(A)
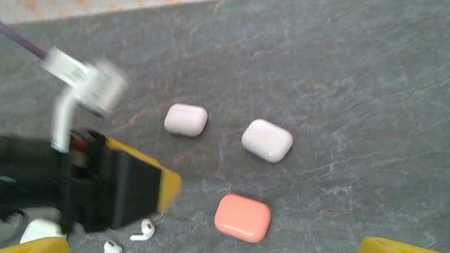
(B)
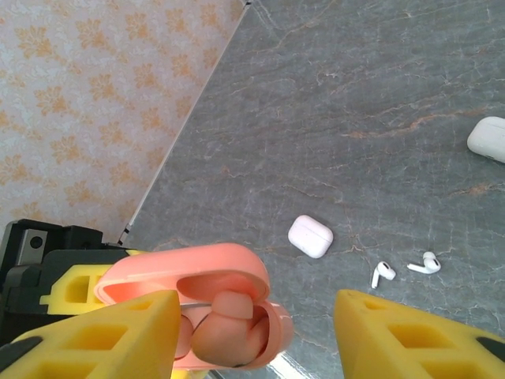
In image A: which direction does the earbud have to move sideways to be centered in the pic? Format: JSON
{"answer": "right"}

